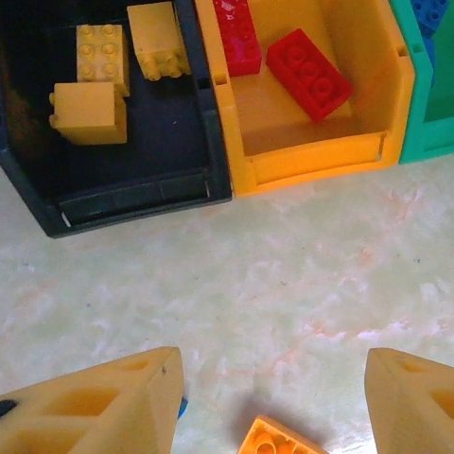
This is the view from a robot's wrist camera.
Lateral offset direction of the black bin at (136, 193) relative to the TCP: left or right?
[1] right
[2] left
2
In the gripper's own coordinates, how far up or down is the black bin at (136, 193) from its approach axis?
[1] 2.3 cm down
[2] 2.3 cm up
1
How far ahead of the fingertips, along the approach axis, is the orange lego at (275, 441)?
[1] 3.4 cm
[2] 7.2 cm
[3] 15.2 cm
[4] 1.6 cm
2
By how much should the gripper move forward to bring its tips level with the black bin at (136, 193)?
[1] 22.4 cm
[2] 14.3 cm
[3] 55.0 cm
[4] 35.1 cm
2
